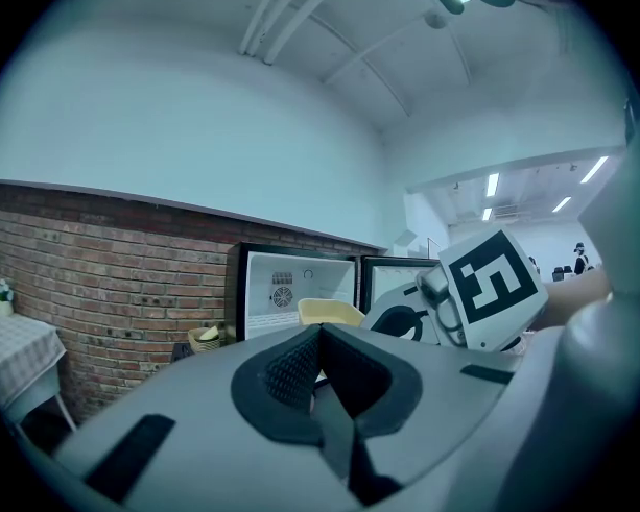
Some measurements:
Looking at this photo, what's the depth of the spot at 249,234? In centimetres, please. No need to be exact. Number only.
87
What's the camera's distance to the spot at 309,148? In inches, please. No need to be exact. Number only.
40
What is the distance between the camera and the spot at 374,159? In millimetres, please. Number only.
1631
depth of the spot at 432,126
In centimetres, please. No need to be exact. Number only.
130
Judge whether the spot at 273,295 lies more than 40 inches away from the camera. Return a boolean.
false
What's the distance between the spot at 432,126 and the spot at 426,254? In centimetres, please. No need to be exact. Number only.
213
